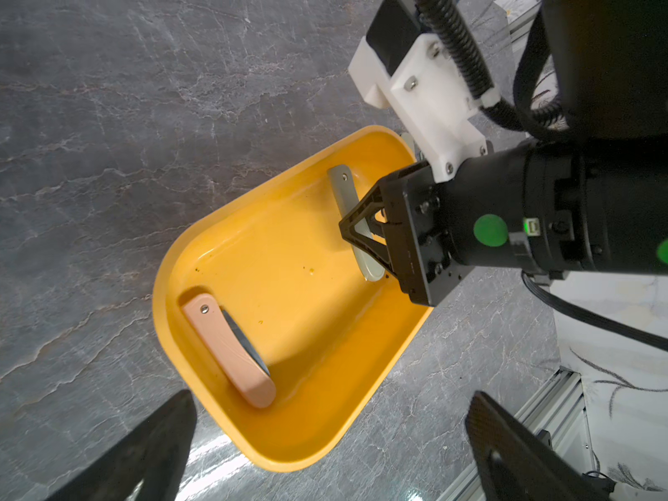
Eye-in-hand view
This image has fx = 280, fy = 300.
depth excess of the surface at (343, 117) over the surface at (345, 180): 6.6 centimetres
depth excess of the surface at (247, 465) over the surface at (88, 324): 4.9 centimetres
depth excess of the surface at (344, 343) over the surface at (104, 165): 8.5 centimetres
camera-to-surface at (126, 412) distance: 18.0 centimetres
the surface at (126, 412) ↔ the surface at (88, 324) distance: 5.9 centimetres
